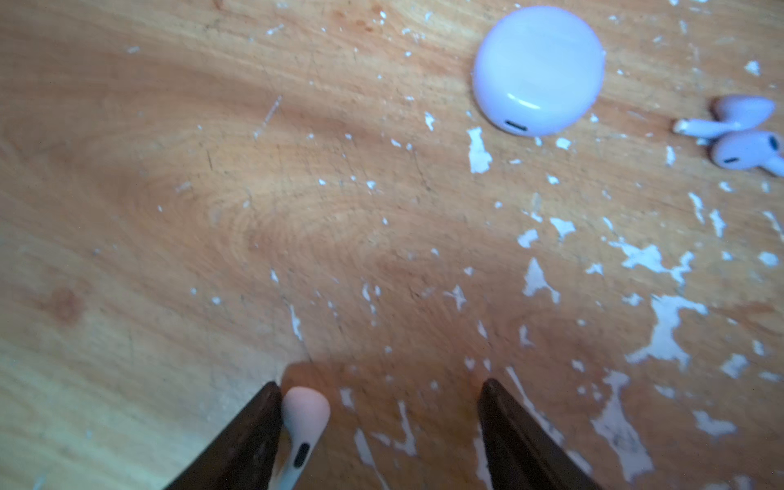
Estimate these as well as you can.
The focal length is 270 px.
1. Would swinging the camera left bring the round lilac case at (540, 56) closer to the middle of the image?
no
2. To move the round lilac case at (540, 56) away from the middle of the image, do I slide it left or right?
right
